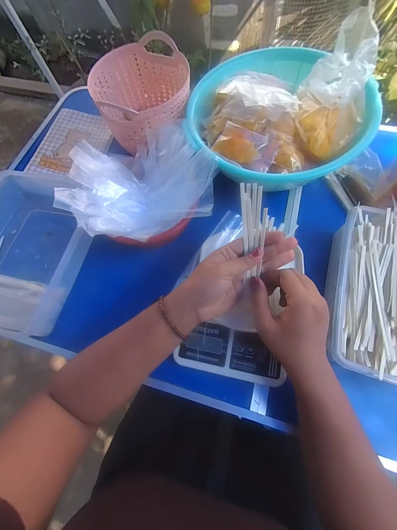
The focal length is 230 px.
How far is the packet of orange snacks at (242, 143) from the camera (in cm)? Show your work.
Edges: (220, 133), (275, 157)
Real size ≈ 9.5 cm
Apparent size = √((275 − 220)² + (157 − 133)²) = 60 px
Distance = focal length × real size ÷ apparent size = 230 × 9.5 ÷ 60 = 36.4 cm
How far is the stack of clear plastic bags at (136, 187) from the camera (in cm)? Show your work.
Edges: (53, 203), (215, 169)
Real size ≈ 26.3 cm
Apparent size = √((215 − 53)² + (203 − 169)²) = 166 px
Distance = focal length × real size ÷ apparent size = 230 × 26.3 ÷ 166 = 36.4 cm
